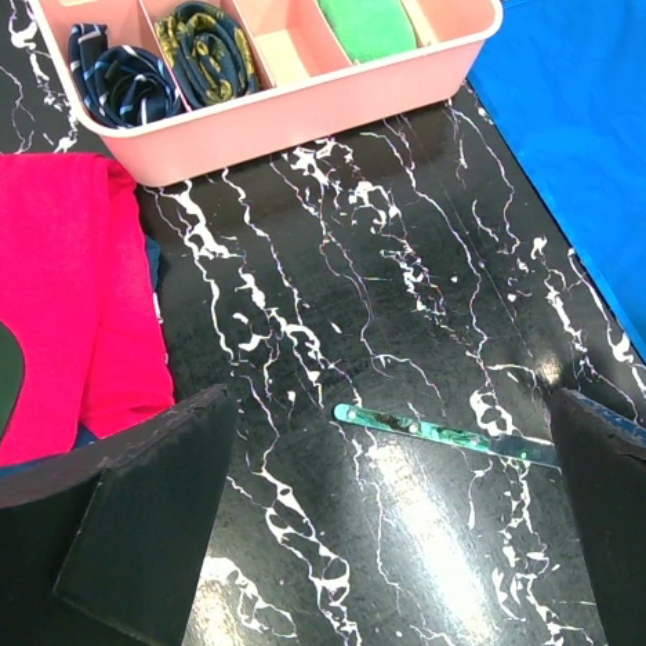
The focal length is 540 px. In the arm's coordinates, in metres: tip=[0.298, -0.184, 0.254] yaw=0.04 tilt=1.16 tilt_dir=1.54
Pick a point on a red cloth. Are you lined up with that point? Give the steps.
Red cloth: pixel (53, 257)
Going straight down, the gripper lands at: (335, 454)
Error right in the picture ≈ -0.191 m
Error up in the picture ≈ 0.116 m
Picture right, in the arm's axes = (cos(yaw), sin(yaw)) = (cos(0.04), sin(0.04)) = (0.999, 0.040)
Picture up, in the arm's axes = (-sin(yaw), cos(yaw)) = (-0.040, 0.999)
Move = error right · picture right + error up · picture up = -0.191 · (0.999, 0.040) + 0.116 · (-0.040, 0.999) = (-0.195, 0.108) m
Goal = tip + move = (0.298, -0.184) + (-0.195, 0.108) = (0.103, -0.076) m
Distance to move = √((-0.195)² + 0.108²) = 0.223 m
Lined up (within 0.02 m)? 0.223 ≥ 0.02, so no
